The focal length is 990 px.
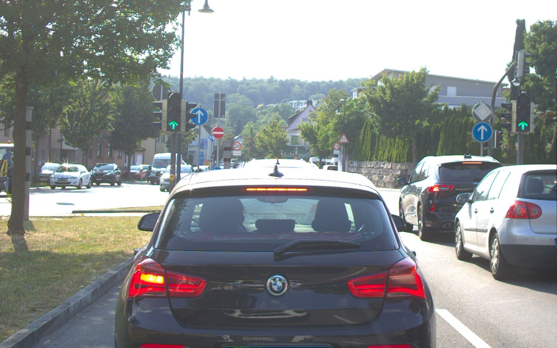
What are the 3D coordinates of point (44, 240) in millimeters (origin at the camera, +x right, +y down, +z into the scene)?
(-3931, 1178, 16809)

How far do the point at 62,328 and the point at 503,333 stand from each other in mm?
3875

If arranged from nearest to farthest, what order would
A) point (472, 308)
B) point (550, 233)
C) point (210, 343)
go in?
1. point (210, 343)
2. point (472, 308)
3. point (550, 233)

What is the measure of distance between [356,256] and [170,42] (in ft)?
40.4

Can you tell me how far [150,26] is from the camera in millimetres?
15894

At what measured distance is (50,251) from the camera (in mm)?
14756

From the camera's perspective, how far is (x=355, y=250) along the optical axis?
17.2 ft

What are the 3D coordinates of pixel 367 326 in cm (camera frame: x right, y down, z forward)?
(45, 76, 488)

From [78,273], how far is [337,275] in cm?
763

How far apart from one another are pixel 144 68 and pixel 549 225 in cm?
778

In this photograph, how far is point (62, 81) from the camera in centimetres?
1600

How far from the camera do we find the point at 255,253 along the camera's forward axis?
4.95 metres

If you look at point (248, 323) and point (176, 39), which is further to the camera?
point (176, 39)

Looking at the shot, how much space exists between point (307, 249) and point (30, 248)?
1111cm

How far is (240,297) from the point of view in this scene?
16.1 ft

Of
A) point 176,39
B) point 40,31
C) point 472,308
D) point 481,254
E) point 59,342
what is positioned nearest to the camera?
point 59,342

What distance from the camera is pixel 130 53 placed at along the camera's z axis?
16.4 m

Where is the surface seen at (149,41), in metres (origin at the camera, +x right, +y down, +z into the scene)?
(-2.07, -2.09, 16.22)

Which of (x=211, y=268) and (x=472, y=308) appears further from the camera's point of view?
(x=472, y=308)

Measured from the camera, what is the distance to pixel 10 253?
14.5m

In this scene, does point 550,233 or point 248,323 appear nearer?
point 248,323

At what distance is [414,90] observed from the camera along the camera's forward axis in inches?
2390

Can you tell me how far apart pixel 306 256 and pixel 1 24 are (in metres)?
13.0
